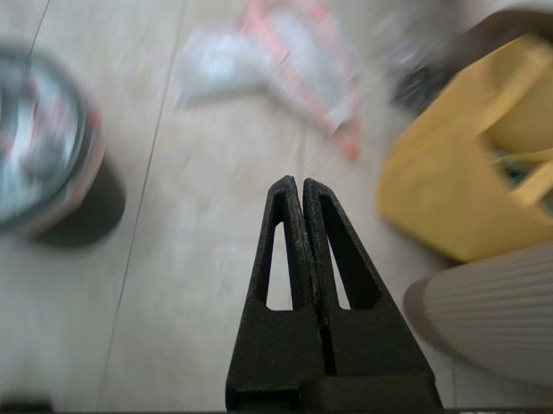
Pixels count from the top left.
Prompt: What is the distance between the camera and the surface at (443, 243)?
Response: 0.637 meters

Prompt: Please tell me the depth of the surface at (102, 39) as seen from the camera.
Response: 0.872 meters

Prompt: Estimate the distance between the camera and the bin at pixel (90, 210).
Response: 0.585 meters

